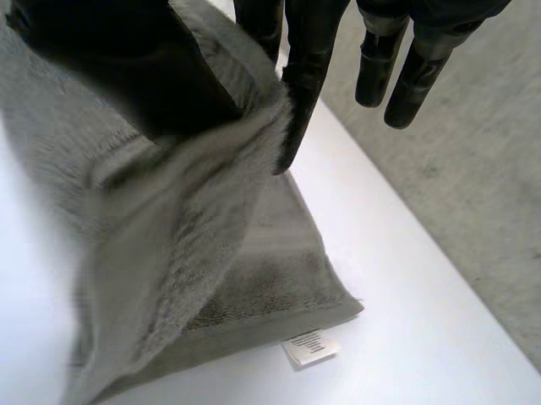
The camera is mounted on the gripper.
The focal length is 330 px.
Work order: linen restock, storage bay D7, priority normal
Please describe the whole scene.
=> Black robotic fingers reach in from the top of the view and are at a grey towel, part of which is raised and blurred. The towel has a small white tag at its edge and is over a white surface. A mottled grey area can be seen beyond that surface on the right.
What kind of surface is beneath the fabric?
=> It is a plain, smooth white surface.
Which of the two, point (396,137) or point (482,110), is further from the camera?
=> point (396,137)
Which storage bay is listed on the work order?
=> Bay D7
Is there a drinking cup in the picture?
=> No, there is no drinking cup in view.
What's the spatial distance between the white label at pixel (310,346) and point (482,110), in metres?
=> 0.465
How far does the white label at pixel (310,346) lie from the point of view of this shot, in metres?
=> 0.341
